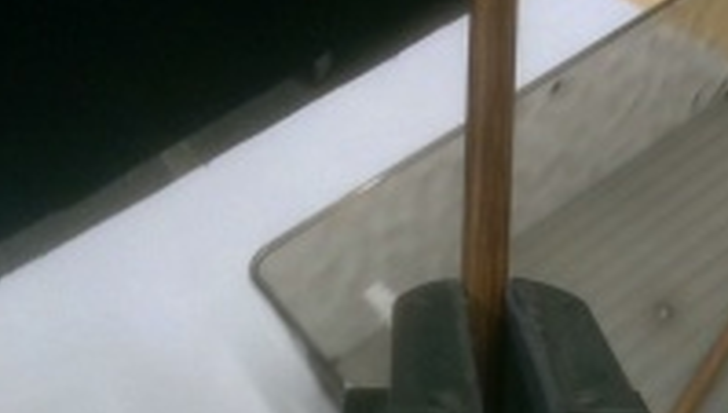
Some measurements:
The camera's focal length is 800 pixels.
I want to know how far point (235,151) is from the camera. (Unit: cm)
about 44.6 centimetres

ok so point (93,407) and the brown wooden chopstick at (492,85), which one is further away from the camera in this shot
point (93,407)

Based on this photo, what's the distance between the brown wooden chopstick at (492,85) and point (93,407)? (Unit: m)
about 0.314 metres

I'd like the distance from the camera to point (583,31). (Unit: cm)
about 44.4 centimetres

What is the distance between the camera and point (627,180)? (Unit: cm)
about 36.3 centimetres

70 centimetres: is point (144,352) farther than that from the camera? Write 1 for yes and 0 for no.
0

